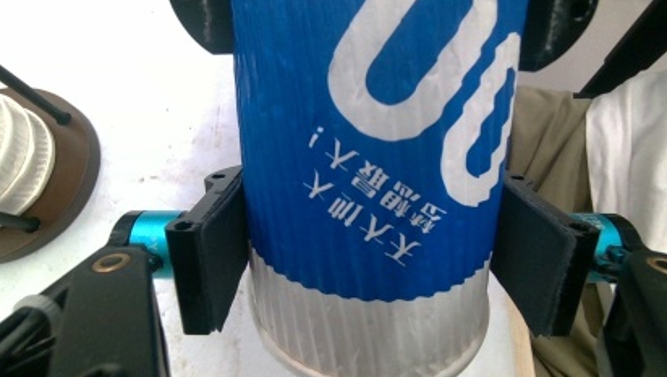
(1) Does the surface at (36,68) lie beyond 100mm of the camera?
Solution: yes
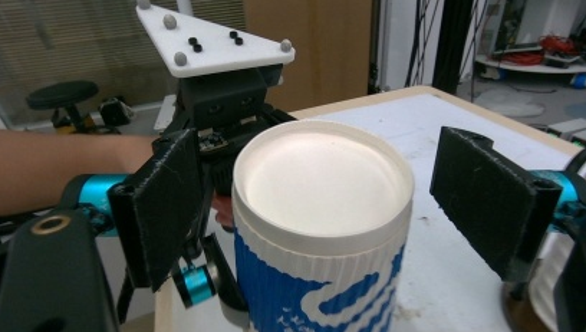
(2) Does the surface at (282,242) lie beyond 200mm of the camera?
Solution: no
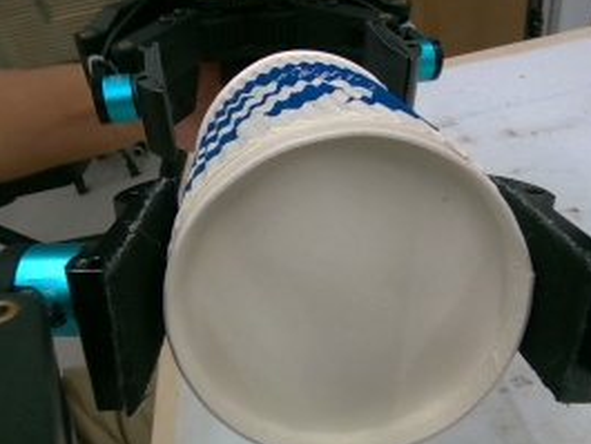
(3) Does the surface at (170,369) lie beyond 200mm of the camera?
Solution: yes
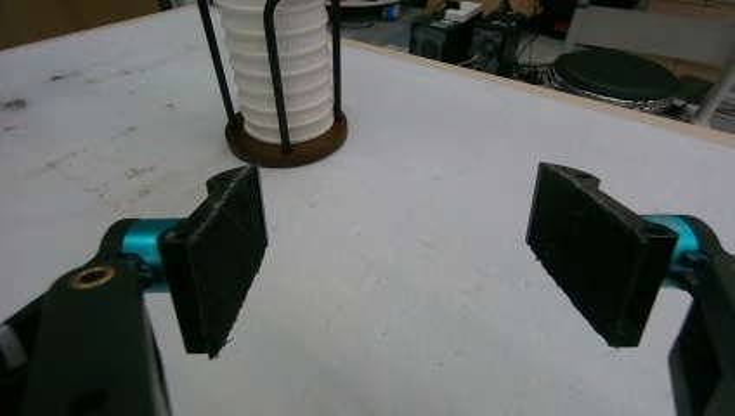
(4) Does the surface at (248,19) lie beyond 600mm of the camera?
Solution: no
